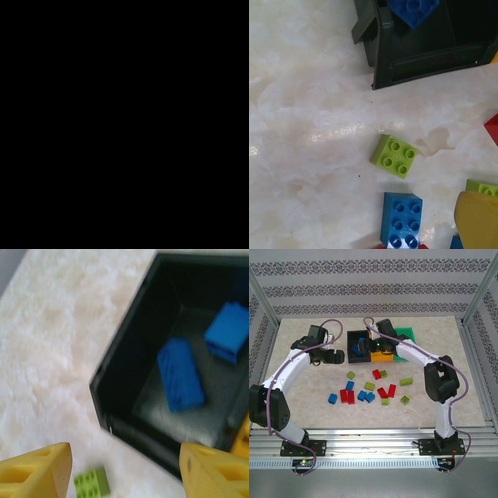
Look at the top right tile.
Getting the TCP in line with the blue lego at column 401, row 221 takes 6 centimetres right and 12 centimetres down.
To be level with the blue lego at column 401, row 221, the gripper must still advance 9 centimetres.
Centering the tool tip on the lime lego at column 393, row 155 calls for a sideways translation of 5 centimetres right.
